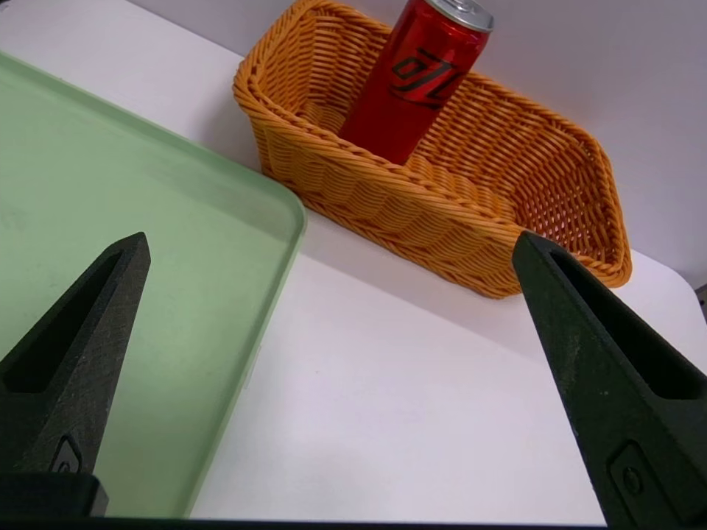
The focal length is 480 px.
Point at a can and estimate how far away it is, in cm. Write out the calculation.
Location: (413, 81)
Opposite edges: (380, 55), (453, 94)
Span in pixels = √((453 − 380)² + (94 − 55)²) = 83 px
Actual span ≈ 5.4 cm
Depth = focal length × actual span / span in pixels = 480 × 5.4 / 83 = 31.2 cm
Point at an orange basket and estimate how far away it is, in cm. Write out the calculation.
Location: (402, 205)
Opposite edges: (241, 62), (631, 264)
Span in pixels = √((631 − 241)² + (264 − 62)²) = 439 px
Actual span ≈ 29.3 cm
Depth = focal length × actual span / span in pixels = 480 × 29.3 / 439 = 32.0 cm
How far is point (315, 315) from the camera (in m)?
0.321
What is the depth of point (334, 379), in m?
0.297
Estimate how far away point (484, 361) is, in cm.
34.4
